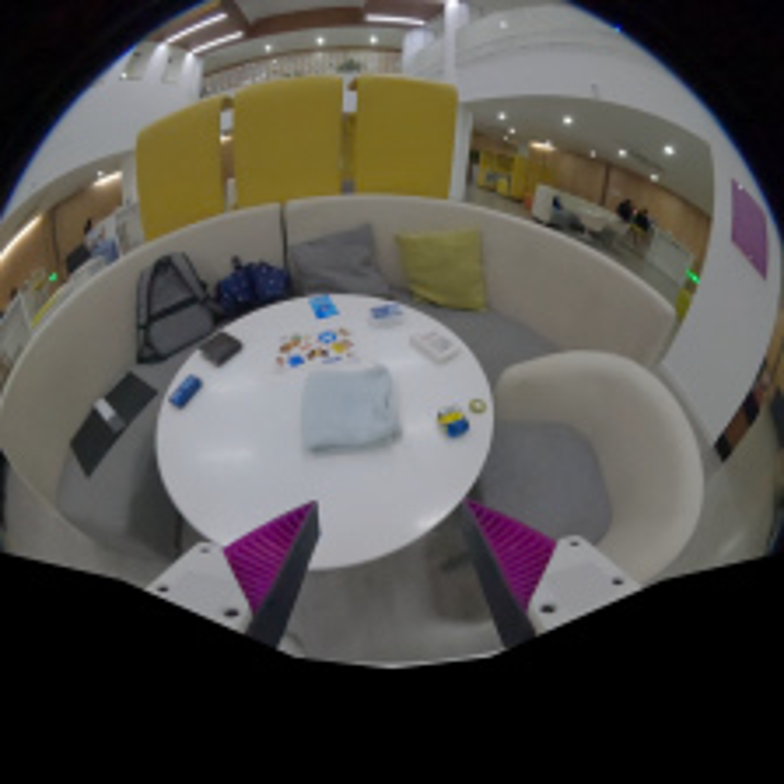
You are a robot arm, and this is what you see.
### If someone wrote a plus sign in front of their answer for the length of the light grey-blue towel at column 341, row 411 minus the length of the yellow cushion at column 442, row 267, did they err?
Yes.

### Centered and lined up on top of the yellow cushion at column 442, row 267, would the light grey-blue towel at column 341, row 411 extend past both ends of it?
No.

